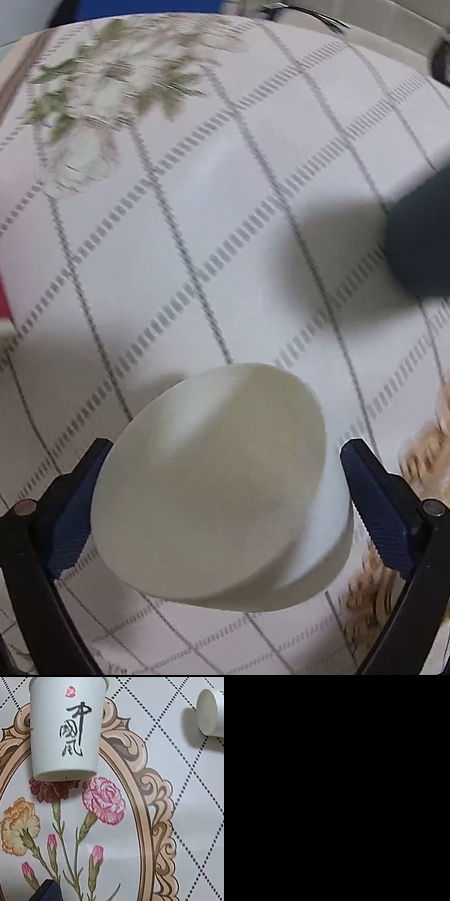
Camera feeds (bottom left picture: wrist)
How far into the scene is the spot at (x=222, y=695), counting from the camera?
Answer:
170 millimetres, roughly.
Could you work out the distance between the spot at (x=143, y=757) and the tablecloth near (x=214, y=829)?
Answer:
About 106 millimetres.
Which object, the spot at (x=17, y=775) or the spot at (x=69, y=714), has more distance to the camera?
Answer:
The spot at (x=17, y=775) is farther.
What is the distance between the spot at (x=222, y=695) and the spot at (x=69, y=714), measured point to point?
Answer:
I'd say 145 millimetres.
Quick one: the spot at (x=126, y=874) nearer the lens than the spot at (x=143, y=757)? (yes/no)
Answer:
yes
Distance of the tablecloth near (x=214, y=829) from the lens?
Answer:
About 193 millimetres from the camera.
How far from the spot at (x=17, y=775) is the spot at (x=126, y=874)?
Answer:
It's about 143 millimetres.
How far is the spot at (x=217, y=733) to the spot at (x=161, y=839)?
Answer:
The distance is about 126 millimetres.
